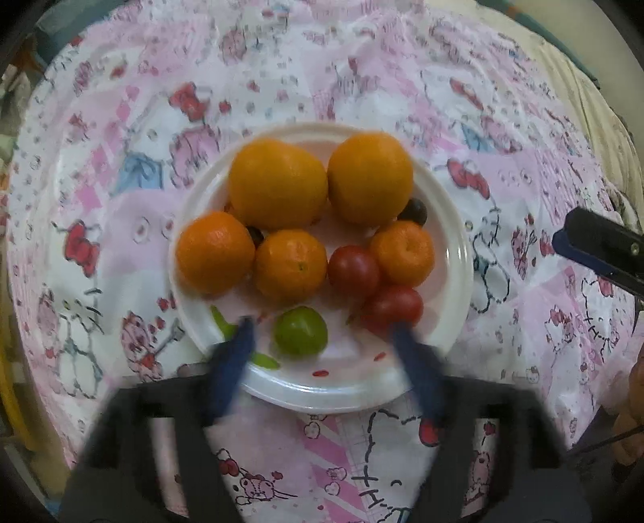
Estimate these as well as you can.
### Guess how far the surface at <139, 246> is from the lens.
About 12.9 centimetres.

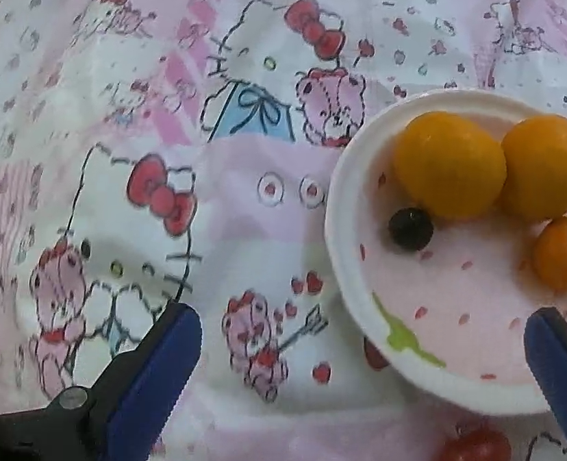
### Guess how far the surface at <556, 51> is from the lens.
About 26.9 centimetres.

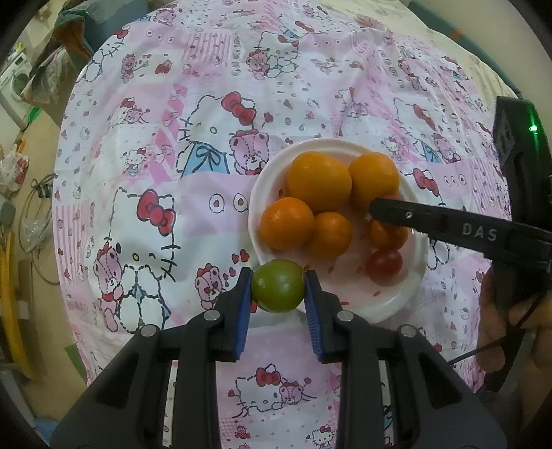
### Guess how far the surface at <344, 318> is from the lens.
About 7.6 centimetres.

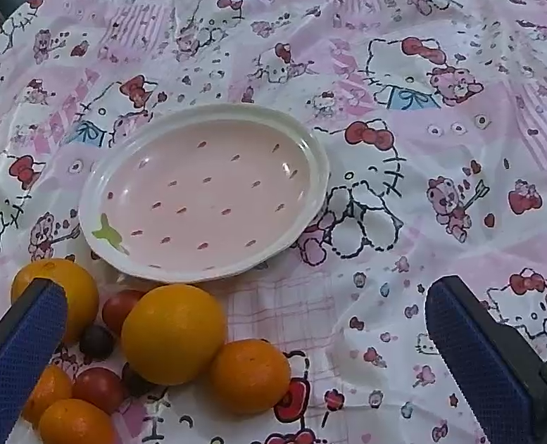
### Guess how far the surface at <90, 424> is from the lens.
About 20.4 centimetres.

